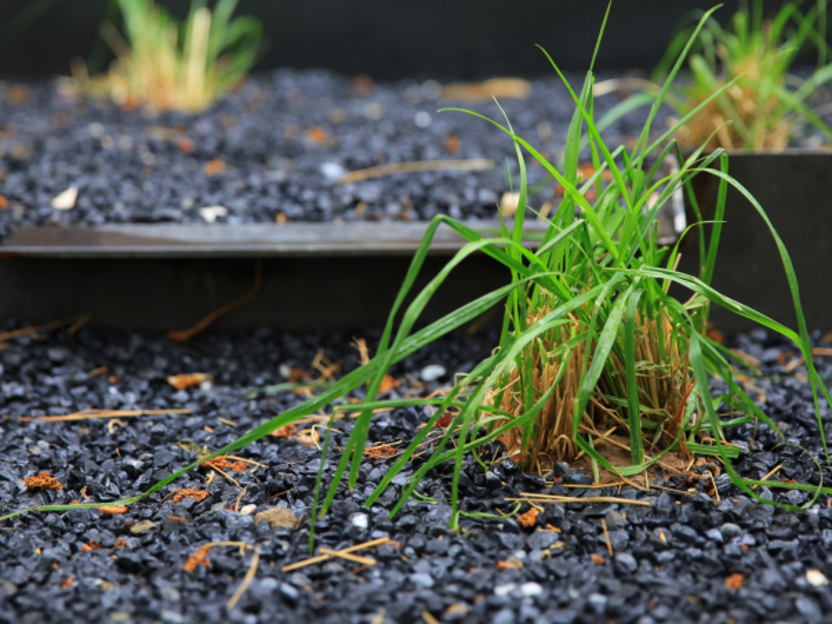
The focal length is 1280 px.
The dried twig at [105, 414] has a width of 4 millimeters.
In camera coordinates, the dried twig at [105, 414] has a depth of 673 millimeters.
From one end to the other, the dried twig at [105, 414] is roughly 90 millimeters.
